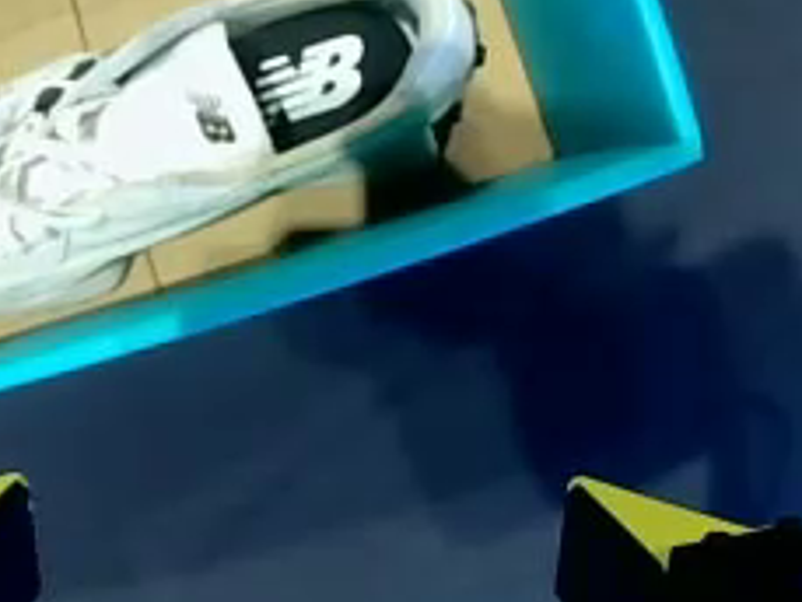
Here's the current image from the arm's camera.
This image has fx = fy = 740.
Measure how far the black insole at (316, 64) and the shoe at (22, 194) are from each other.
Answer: The black insole at (316, 64) and the shoe at (22, 194) are 13.5cm apart.
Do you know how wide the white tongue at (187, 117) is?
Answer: The white tongue at (187, 117) is roughly 4.4cm across.
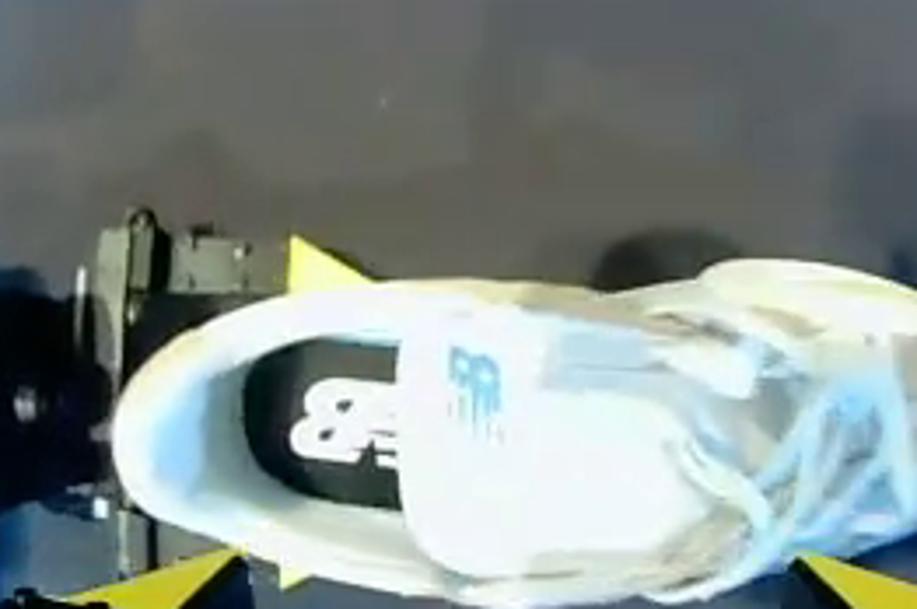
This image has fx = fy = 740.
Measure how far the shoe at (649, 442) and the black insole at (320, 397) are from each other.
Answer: The shoe at (649, 442) and the black insole at (320, 397) are 11.8cm apart.
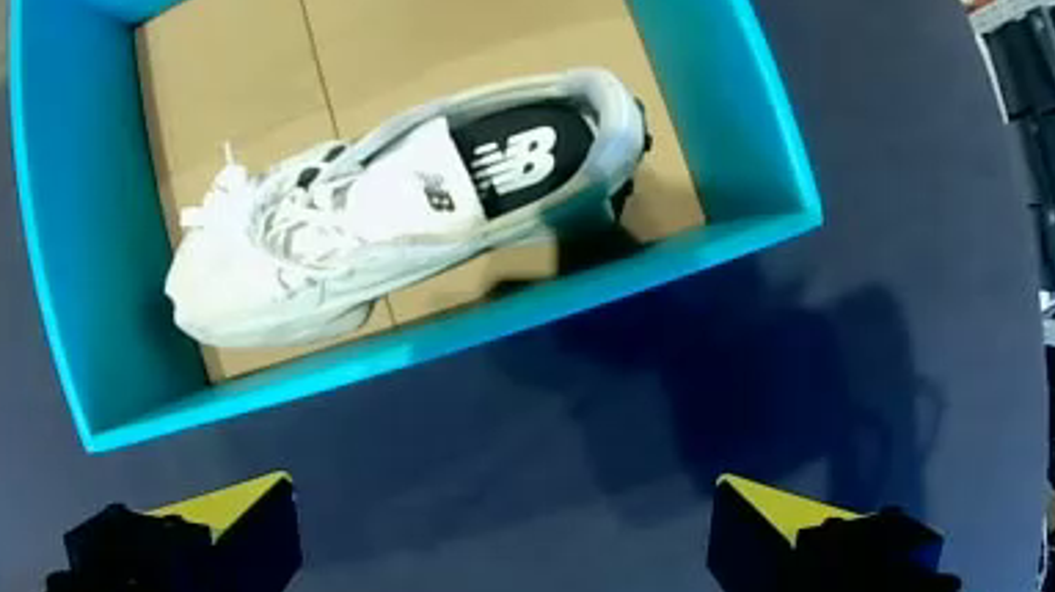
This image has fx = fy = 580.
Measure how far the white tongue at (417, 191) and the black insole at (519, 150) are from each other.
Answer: The white tongue at (417, 191) and the black insole at (519, 150) are 7.6cm apart.
